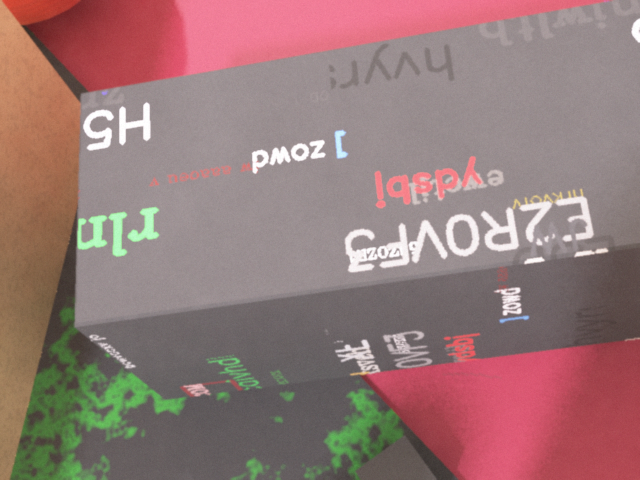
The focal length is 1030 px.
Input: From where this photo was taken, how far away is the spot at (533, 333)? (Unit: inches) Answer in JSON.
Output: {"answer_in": 11.6}
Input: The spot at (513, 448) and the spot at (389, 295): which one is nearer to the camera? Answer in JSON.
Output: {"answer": "spot at (389, 295)"}
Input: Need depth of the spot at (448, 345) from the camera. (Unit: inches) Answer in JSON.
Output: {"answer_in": 11.8}
